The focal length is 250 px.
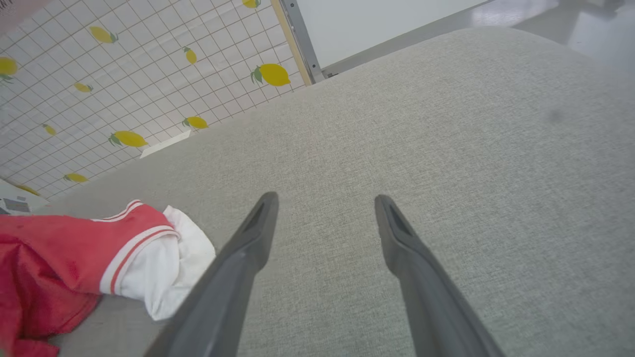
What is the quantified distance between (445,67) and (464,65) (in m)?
0.019

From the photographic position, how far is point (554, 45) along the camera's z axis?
26.2cm

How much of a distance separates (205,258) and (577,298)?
0.822ft

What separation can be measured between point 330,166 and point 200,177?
0.542 feet

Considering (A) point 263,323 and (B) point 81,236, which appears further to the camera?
(B) point 81,236

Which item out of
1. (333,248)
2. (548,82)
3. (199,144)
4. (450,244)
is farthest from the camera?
(199,144)

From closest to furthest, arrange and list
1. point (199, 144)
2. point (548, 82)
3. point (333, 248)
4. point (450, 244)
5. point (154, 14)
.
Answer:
point (450, 244) < point (333, 248) < point (548, 82) < point (199, 144) < point (154, 14)

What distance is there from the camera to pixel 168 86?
79.4 centimetres

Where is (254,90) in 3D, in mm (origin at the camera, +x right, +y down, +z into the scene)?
(-222, -303, 855)

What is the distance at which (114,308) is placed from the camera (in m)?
0.211

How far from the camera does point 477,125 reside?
8.49 inches

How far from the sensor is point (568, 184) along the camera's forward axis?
0.534 ft

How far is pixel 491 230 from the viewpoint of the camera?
0.158 m

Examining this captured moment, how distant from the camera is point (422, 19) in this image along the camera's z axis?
963 millimetres

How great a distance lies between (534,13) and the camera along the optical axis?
0.915 metres

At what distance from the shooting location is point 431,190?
18.8cm

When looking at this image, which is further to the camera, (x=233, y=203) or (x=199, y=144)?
(x=199, y=144)

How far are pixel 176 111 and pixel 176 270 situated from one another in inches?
32.63

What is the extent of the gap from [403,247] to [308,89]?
0.330 m

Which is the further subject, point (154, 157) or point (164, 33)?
point (164, 33)

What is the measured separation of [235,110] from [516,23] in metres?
1.125

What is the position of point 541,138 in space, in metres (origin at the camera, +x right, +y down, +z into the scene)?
(0.180, -0.031, 0.191)

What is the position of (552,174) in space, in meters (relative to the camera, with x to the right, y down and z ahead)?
(0.169, -0.002, 0.170)
